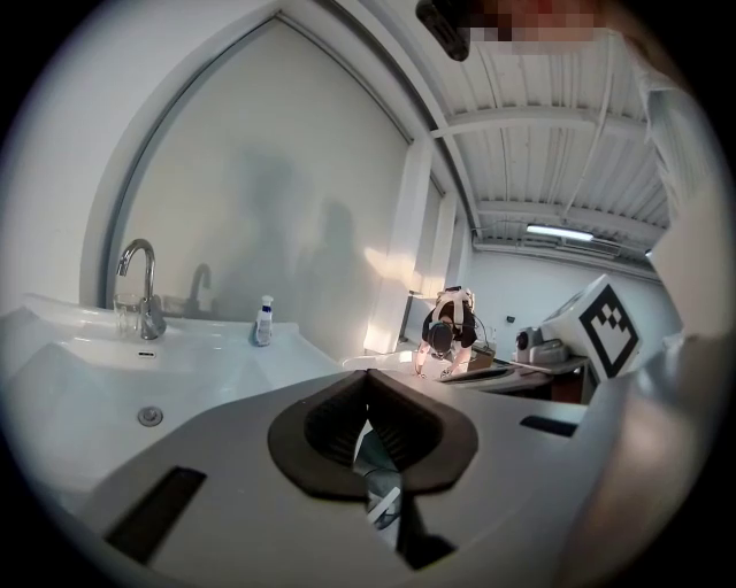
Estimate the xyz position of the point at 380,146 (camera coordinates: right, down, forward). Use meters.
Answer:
(0.087, -1.018, 1.003)

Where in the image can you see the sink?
[91, 366]

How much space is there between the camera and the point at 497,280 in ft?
9.83

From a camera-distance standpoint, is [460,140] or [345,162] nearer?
[345,162]

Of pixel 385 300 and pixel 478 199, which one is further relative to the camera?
pixel 478 199

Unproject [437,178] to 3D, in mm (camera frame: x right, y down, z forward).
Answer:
(808, -1313, 1723)

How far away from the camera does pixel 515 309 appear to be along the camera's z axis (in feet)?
8.97

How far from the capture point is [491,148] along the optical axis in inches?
50.00

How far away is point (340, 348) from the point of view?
1.05 metres

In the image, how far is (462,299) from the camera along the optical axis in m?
1.20

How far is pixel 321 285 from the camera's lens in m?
0.87

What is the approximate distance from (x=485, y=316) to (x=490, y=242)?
4.970 ft

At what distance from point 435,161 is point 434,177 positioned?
23.7 cm

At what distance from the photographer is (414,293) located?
5.892 feet

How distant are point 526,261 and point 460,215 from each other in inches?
71.37

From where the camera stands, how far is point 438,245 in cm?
192.9

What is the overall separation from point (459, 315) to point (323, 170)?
1216 mm
